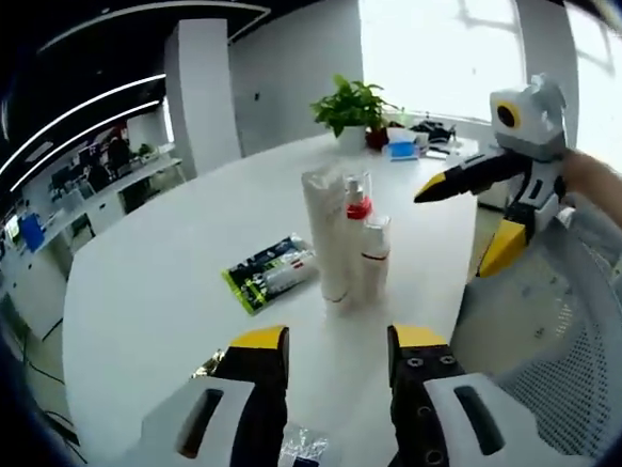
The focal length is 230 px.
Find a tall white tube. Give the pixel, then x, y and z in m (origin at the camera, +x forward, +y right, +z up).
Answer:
[325,235], at (0.205, 0.014, -0.002)

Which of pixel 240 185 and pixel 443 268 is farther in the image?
pixel 240 185

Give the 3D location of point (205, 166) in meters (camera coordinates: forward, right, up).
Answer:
(2.482, -1.316, 0.814)

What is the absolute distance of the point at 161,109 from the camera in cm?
368.1

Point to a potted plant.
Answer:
(354, 107)

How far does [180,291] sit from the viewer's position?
0.346m

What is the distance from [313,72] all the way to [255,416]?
287.8 centimetres

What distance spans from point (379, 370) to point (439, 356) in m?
0.163

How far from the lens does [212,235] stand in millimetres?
494

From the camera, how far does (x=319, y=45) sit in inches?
76.61

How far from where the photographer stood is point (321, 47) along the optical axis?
6.399 feet

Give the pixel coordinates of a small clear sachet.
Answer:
[304,465]

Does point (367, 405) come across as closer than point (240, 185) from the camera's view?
Yes

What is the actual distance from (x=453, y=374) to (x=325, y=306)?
0.241 meters

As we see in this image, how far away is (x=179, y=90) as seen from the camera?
1.865 meters

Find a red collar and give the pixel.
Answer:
(354, 208)

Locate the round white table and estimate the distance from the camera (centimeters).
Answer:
(160, 289), 35.4 centimeters

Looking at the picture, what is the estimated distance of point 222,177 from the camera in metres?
0.924

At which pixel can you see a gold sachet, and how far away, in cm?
(208,366), 22.4 cm

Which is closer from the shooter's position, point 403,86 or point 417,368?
point 417,368

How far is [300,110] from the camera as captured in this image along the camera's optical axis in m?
2.530

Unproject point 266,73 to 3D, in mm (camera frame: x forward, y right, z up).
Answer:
(2458, -661, 2150)

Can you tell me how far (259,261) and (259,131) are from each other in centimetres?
309.9
